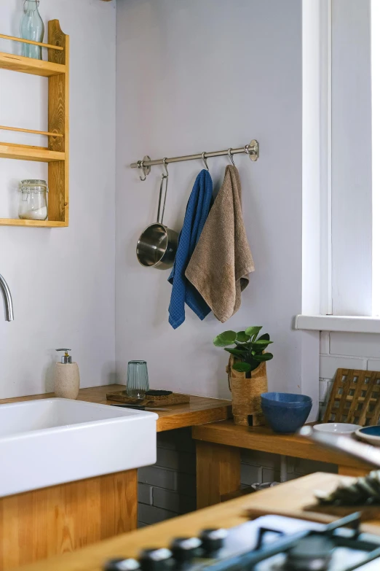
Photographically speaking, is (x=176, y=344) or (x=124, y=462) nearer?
(x=124, y=462)

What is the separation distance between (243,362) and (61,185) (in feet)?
2.95

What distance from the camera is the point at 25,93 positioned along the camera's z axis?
2387mm

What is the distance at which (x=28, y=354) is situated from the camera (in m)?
2.38

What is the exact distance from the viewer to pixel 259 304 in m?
2.22

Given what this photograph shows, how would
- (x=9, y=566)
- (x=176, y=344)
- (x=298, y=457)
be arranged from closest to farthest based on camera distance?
(x=9, y=566) → (x=298, y=457) → (x=176, y=344)

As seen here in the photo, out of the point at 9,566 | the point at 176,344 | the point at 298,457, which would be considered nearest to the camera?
the point at 9,566

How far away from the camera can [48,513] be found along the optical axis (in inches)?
65.6

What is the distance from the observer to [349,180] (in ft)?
7.03

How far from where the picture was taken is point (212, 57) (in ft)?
7.78

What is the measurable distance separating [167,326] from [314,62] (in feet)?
3.43

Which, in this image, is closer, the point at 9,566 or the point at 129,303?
the point at 9,566

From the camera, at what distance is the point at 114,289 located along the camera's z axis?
2711mm

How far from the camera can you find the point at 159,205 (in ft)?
8.20

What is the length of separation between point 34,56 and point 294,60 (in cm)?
89

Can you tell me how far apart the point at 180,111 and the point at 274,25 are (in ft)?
1.55

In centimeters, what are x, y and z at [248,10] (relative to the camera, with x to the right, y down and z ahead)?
(20, -92, 226)

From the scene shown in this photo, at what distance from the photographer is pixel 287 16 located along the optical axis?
2141 millimetres

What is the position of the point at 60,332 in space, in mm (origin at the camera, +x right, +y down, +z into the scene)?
(-477, 172, 2492)

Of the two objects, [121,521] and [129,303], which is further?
[129,303]

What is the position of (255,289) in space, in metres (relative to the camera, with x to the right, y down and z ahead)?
(0.22, 0.01, 2.23)

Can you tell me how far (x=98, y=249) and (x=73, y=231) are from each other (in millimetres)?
141

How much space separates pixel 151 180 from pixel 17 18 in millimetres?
734
